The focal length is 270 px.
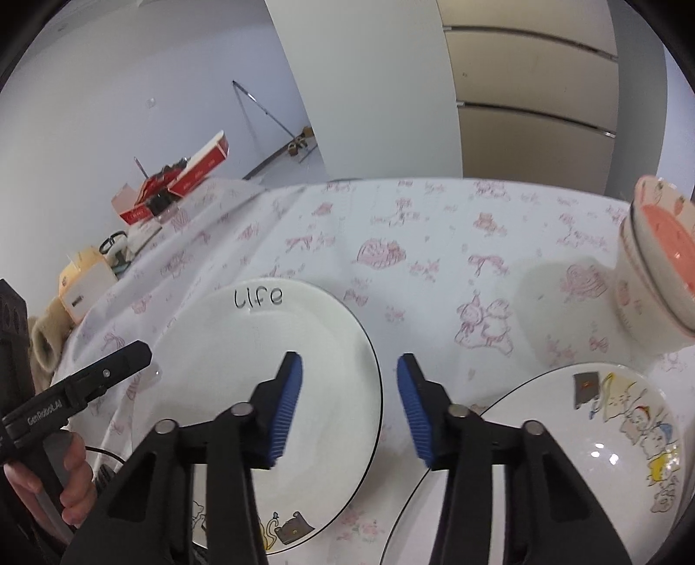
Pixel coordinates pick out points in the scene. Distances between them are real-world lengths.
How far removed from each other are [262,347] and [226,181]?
295mm

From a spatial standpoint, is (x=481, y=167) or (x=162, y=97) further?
(x=162, y=97)

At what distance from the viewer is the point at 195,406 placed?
6.91 inches

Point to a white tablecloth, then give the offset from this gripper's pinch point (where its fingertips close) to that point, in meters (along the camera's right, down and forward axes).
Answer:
(435, 244), offset (0.080, -0.079, 0.104)

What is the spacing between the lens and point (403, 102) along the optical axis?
1083 millimetres

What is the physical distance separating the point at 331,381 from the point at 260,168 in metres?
2.999

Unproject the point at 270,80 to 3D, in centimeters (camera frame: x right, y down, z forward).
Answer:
(-86.5, -238.5, 223.7)

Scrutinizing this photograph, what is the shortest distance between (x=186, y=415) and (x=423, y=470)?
0.179 metres

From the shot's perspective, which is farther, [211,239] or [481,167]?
[481,167]

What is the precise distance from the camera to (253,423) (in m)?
0.071

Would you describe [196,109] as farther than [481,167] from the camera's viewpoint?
Yes

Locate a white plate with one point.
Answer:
(278, 348)

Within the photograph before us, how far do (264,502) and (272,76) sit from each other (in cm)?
342.0

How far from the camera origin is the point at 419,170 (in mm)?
1387

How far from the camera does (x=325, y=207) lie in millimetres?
317

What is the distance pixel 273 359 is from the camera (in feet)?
0.632

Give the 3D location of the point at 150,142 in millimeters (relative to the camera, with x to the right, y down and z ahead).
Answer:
(-1622, -1225, 1498)

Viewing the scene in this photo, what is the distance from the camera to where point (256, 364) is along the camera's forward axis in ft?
0.636

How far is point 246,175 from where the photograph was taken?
251.2 centimetres
